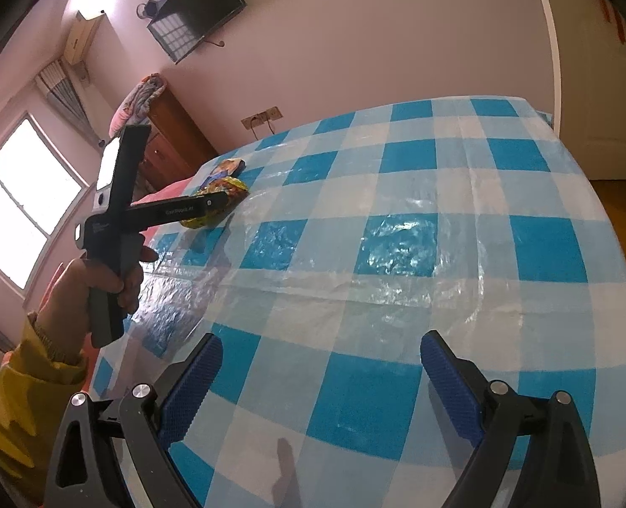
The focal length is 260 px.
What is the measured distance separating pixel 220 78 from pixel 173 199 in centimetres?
167.4

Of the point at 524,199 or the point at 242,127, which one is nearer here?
the point at 524,199

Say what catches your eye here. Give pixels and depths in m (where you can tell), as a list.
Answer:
- yellow sleeve (32, 386)
- bag (234, 188): 0.321 m

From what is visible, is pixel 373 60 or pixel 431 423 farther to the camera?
pixel 373 60

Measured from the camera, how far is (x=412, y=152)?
0.233m

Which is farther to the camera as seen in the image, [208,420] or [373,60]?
[373,60]

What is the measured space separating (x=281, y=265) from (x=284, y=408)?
11.4 centimetres

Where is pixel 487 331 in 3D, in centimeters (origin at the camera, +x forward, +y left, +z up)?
(11.6, -9.7, -4.2)

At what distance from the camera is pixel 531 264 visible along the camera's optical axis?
0.121 m

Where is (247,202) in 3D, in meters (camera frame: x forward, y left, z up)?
(0.305, 0.079, 0.063)

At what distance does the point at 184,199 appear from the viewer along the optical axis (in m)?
0.221

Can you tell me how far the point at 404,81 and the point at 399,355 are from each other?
1.346 meters

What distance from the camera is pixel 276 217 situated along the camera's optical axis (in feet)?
0.849

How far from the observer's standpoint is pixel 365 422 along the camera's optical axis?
4.60 inches

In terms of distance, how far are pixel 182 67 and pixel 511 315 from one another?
6.916ft

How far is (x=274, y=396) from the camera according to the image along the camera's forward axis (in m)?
0.148

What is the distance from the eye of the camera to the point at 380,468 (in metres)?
0.097

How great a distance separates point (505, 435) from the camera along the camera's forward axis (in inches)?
1.62
